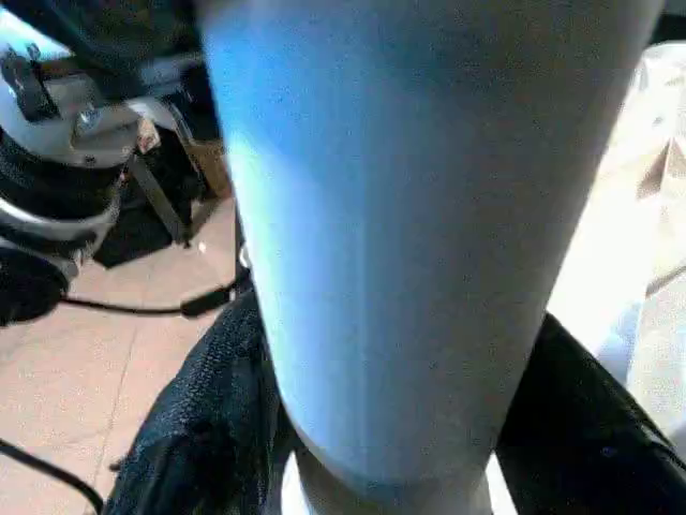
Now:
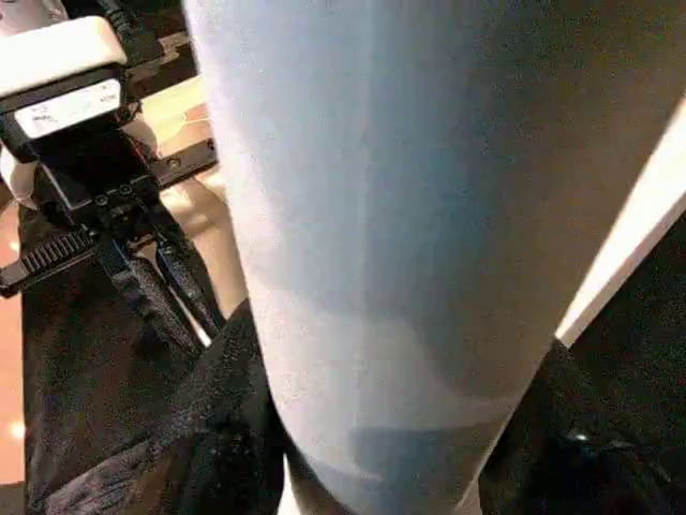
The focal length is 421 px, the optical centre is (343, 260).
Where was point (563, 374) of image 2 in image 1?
on the gripper
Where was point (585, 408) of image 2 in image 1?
on the gripper
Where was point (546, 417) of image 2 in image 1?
on the gripper
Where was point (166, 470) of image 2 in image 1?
on the gripper
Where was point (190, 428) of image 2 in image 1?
on the gripper
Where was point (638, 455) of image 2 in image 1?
on the gripper
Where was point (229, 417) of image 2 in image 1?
on the gripper
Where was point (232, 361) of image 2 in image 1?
on the gripper
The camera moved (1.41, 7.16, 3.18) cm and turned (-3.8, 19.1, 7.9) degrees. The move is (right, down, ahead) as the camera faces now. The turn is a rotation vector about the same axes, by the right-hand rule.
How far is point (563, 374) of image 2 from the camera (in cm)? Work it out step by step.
Same point in image 1: it moves with the camera, so can't triangulate
Estimated depth ~ 7.7 cm
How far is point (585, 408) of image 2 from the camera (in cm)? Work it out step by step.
Same point in image 1: it moves with the camera, so can't triangulate
Estimated depth ~ 7.0 cm
